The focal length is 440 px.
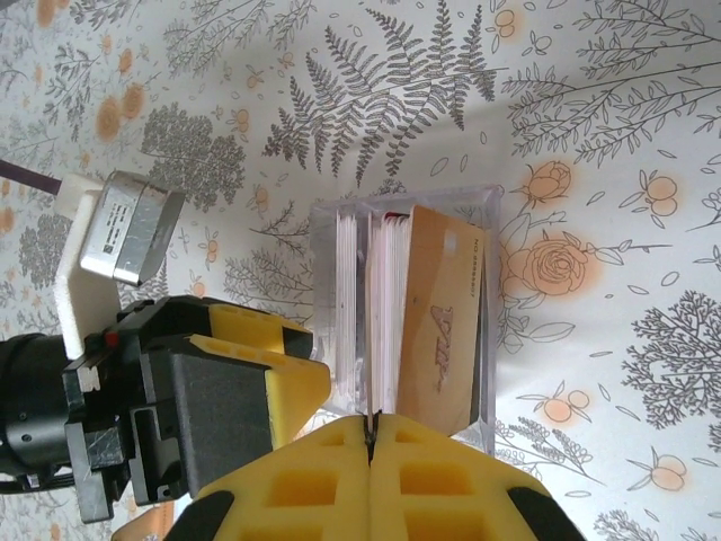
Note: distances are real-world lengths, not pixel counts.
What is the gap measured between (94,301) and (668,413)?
0.24 m

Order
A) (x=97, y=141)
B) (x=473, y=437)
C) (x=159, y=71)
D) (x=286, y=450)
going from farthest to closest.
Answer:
(x=97, y=141) → (x=159, y=71) → (x=473, y=437) → (x=286, y=450)

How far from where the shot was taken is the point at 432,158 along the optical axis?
23.5 centimetres

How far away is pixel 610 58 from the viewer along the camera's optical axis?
190mm

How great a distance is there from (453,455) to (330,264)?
0.21m

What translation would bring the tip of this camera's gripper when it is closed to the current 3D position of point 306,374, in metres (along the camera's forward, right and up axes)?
(0.094, -0.025, -0.009)

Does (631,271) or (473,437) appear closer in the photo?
(631,271)

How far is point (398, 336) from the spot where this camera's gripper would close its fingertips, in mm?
41

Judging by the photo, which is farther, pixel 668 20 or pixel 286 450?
pixel 668 20

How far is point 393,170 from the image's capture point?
24.7 cm

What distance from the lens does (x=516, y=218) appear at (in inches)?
8.37

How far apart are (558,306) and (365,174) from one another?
12.7 centimetres

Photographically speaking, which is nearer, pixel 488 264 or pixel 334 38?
pixel 488 264

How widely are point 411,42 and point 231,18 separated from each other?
6.00 inches

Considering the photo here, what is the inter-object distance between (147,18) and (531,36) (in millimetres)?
324

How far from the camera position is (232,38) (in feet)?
1.03

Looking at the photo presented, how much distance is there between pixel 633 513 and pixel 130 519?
414 mm

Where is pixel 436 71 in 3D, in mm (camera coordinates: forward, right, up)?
(232, 39, 105)

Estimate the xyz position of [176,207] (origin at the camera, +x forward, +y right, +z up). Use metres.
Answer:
(0.185, -0.079, 0.026)

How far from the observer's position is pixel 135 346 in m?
0.18

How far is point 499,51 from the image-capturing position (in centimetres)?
21.4

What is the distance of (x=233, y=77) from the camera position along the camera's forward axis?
0.31m

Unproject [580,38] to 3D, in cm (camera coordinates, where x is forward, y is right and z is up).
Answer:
(19.6, 9.8, 10.4)

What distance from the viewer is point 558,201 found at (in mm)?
203

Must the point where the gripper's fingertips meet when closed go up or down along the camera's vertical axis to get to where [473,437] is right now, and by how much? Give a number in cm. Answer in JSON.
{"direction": "down", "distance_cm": 5.1}

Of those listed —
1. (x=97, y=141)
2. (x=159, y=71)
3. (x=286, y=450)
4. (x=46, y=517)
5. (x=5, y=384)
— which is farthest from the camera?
(x=46, y=517)

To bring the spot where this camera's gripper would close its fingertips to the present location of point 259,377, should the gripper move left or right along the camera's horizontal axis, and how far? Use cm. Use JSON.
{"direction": "left", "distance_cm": 4.1}
